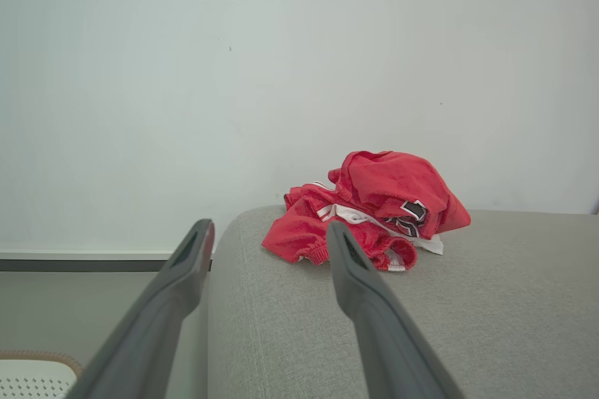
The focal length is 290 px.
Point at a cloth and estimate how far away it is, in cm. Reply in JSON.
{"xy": [395, 204], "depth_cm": 31.6}
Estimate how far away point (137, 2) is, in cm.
54.0
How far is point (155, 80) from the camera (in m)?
0.606
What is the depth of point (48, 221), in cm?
70.2
